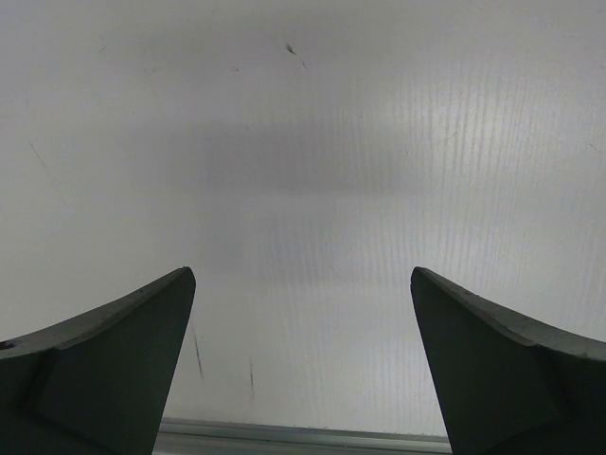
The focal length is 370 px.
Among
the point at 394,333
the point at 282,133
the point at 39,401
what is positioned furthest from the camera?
the point at 394,333

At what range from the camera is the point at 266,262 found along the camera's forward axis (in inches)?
9.92

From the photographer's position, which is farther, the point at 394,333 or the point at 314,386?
the point at 314,386

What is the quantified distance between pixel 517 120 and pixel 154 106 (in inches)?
8.31

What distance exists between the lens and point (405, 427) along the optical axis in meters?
0.280

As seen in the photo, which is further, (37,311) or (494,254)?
(37,311)

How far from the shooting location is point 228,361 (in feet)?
0.941

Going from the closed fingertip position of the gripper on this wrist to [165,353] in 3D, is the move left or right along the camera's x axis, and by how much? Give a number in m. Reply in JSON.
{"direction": "left", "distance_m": 0.040}

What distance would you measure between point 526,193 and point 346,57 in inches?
5.07

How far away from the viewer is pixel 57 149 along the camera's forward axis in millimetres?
250

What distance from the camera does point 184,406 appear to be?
1.023 ft

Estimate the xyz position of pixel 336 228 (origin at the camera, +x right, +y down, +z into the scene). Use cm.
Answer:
(2.7, -0.4, 23.5)

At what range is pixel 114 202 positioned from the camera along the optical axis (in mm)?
256

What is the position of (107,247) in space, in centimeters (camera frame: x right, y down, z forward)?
(-13.5, 0.8, 27.0)

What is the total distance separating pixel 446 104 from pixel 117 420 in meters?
0.204

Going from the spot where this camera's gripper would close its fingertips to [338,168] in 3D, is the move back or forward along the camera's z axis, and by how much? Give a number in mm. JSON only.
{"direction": "forward", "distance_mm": 73}

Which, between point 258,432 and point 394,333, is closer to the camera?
point 394,333

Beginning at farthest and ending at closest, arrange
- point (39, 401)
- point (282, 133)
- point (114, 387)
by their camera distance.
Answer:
point (282, 133)
point (114, 387)
point (39, 401)

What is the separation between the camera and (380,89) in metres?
0.204

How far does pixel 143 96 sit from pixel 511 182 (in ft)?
0.739

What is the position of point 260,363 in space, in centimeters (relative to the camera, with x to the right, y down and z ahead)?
(-2.5, 9.7, 28.2)

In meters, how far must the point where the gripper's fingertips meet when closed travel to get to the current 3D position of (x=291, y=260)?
0.099

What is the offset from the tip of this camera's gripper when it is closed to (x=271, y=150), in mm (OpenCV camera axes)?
(-12, -69, 76)

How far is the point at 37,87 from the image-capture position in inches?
9.36

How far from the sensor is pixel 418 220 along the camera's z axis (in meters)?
0.224

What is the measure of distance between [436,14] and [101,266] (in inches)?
10.68

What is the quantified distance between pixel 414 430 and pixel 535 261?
0.156m
